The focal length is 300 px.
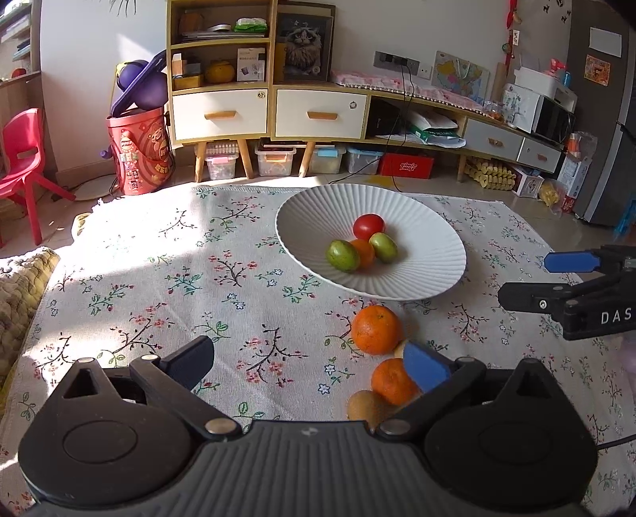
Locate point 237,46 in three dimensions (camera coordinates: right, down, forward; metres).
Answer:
(-0.293, -0.922, 0.927)

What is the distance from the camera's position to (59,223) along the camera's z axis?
904 mm

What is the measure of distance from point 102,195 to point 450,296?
4.458ft

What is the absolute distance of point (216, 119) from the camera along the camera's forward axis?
0.981 metres

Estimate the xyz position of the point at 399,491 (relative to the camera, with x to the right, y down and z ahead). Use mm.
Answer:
(16, 39, 41)

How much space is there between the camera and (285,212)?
32.3 centimetres

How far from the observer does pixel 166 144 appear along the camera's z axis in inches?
42.50

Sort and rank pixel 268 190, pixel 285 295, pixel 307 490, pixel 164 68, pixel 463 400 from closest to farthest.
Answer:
pixel 307 490
pixel 463 400
pixel 285 295
pixel 268 190
pixel 164 68

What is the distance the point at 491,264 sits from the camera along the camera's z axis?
14.26 inches

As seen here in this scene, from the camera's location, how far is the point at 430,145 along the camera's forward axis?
1.215 meters

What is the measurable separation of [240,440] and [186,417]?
0.054ft

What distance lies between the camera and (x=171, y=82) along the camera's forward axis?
83.3 centimetres

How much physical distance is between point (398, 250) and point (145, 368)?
12.19 inches

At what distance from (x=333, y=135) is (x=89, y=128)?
121.0cm

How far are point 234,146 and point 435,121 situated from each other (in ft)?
3.137

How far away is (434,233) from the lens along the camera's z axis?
338mm

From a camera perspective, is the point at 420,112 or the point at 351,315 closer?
the point at 351,315

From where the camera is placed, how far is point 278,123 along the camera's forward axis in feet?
3.441

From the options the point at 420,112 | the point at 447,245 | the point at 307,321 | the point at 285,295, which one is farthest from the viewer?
the point at 420,112

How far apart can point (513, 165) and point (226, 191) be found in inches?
70.67

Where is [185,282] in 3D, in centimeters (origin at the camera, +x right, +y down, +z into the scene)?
(-12.4, 1.1, 28.0)

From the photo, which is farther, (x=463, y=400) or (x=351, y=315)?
(x=351, y=315)

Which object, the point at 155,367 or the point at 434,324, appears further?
the point at 434,324
